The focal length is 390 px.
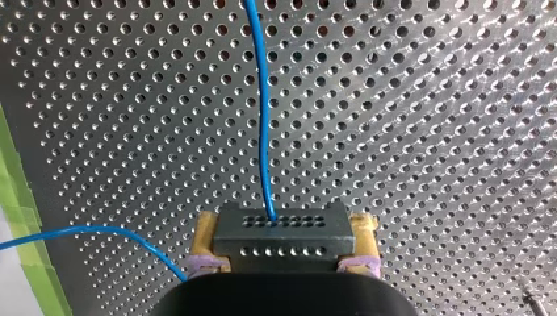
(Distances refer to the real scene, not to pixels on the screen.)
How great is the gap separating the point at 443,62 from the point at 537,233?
8.07 inches

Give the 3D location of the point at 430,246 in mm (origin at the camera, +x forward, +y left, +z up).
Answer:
(410, -155, -80)

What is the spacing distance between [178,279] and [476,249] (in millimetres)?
335

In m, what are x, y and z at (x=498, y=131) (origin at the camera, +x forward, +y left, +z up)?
(0.337, -0.185, 0.032)

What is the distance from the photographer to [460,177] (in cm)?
36.8

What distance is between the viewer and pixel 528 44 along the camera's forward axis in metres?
0.30

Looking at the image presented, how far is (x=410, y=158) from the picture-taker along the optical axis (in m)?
0.36

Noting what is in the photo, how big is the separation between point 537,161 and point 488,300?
0.583 ft

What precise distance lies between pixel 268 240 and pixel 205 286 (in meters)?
0.03

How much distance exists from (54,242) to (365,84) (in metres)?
0.40

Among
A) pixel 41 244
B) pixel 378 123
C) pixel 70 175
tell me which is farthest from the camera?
pixel 41 244

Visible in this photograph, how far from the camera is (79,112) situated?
372 mm

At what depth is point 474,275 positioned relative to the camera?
0.43m

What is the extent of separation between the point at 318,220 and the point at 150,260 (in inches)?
15.48

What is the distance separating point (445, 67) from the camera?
1.033 feet

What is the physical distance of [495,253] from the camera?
405 millimetres

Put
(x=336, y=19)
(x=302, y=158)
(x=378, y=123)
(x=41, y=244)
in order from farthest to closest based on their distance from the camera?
(x=41, y=244), (x=302, y=158), (x=378, y=123), (x=336, y=19)

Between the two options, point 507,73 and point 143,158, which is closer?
point 507,73

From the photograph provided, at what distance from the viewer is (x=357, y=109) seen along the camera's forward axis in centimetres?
34.0

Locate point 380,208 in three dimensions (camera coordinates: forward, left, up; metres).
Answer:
(0.392, -0.099, -0.039)

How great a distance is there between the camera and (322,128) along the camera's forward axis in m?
0.35

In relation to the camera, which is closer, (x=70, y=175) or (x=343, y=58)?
(x=343, y=58)

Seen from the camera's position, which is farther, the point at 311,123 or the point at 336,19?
the point at 311,123
